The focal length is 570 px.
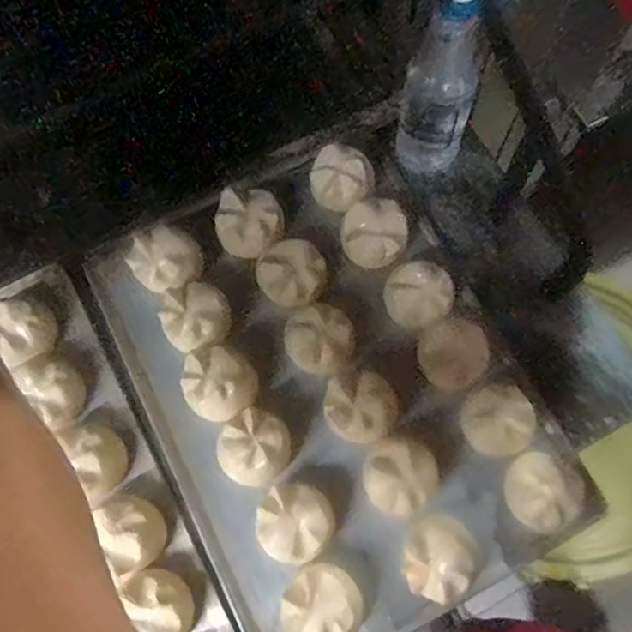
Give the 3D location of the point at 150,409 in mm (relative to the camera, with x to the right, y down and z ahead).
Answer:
(-155, 88, 536)

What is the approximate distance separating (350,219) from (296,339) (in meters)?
0.139

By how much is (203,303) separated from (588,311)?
1.236 feet

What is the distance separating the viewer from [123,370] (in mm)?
549

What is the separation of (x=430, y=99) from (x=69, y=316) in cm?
40.9

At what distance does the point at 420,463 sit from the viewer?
1.615 ft

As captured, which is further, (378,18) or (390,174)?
(390,174)

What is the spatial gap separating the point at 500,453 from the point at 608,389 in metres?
0.139

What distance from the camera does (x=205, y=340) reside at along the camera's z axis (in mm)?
521

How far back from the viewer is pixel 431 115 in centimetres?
56.1

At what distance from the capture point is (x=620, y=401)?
20.99 inches

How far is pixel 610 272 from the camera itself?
818mm

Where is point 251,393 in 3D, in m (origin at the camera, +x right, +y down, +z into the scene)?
(-0.058, 0.070, 0.512)

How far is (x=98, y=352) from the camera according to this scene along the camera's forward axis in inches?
21.90

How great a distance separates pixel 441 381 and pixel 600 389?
0.529 feet

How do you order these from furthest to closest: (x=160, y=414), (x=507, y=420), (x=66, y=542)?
(x=160, y=414), (x=507, y=420), (x=66, y=542)

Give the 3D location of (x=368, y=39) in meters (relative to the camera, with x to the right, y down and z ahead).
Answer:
(0.050, -0.263, 0.548)

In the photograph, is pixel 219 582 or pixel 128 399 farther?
pixel 128 399

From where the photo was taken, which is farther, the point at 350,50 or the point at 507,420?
the point at 350,50

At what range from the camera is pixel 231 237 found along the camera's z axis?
55.6 centimetres

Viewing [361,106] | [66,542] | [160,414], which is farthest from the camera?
[361,106]

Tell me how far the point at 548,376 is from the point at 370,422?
0.615ft

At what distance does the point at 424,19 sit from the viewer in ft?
1.655
